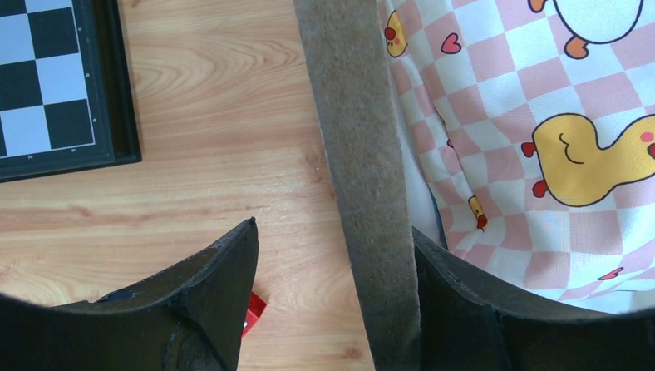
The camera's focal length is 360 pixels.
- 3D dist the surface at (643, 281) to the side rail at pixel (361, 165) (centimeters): 15.0
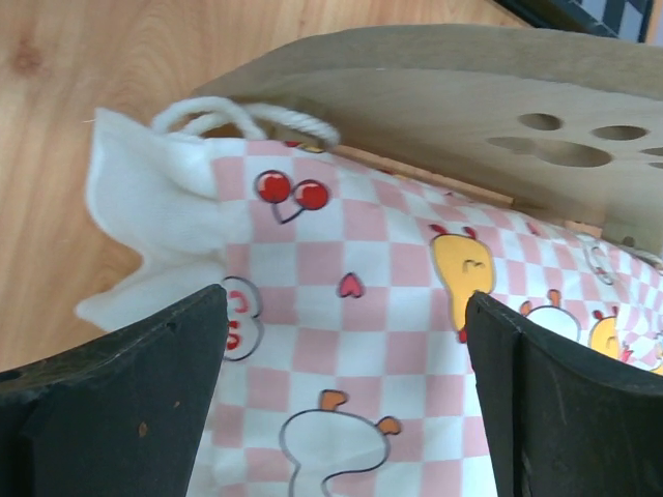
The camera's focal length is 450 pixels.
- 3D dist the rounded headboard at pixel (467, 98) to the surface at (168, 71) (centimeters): 19.6
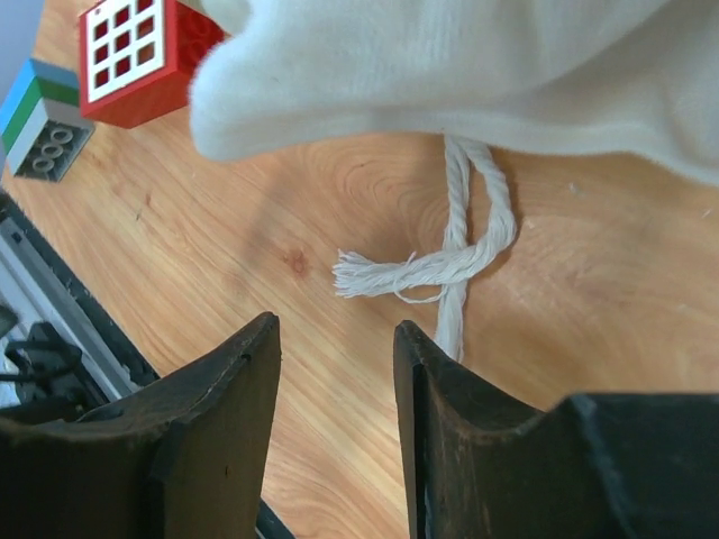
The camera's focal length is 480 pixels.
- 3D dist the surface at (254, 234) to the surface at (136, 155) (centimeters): 12.3
